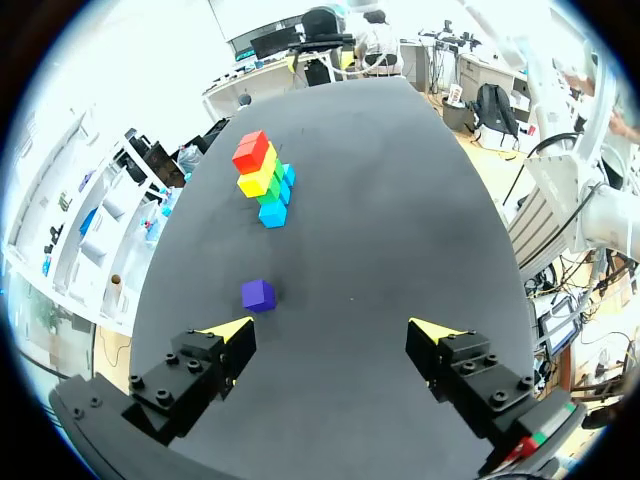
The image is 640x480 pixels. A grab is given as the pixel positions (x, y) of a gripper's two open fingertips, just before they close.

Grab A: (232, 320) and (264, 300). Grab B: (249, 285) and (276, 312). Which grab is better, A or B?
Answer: B

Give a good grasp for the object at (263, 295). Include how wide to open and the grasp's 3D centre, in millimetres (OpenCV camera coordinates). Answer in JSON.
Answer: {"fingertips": [[255, 324], [276, 277]], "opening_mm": 67, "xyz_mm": [-80, 70, 248]}

